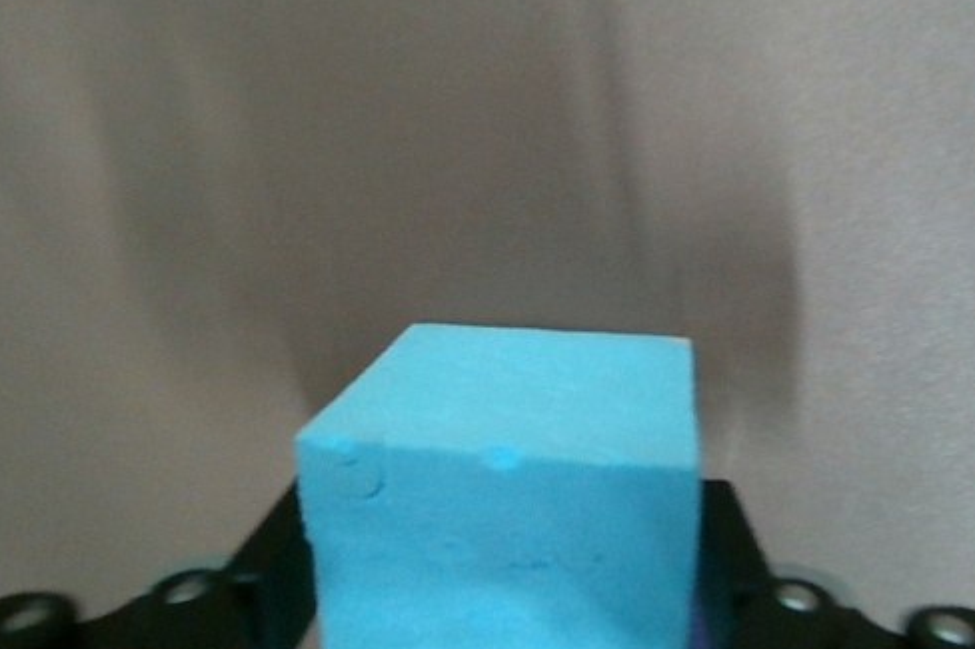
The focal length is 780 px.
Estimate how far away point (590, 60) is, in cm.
15.5
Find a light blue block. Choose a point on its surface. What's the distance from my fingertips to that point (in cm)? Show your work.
Where the fingertips would meet: at (515, 532), depth ≈ 16.4 cm
Light blue block: at (502, 476), depth ≈ 11.8 cm
Forward = object depth − fingertip depth = 11.8 − 16.4 = -4.6 cm
Right of the fingertips ≈ 0.1 cm
Down from the fingertips ≈ -2.6 cm
Distance = √(forward² + right² + down²) = √((-4.6)² + 0.1² + (-2.6)²) = 5.3 cm
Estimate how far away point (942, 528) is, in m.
0.160
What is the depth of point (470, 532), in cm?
12.1
